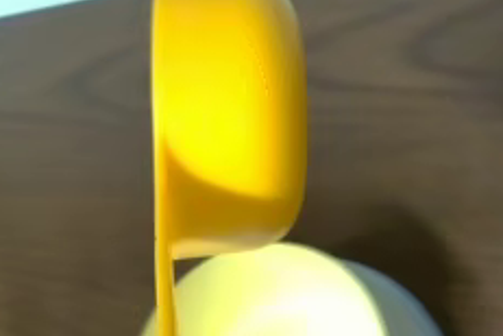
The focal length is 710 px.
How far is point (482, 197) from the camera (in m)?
0.375
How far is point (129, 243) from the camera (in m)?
0.493
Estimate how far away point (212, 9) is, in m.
0.121
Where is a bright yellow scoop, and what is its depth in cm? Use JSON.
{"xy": [227, 44], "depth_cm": 11.8}
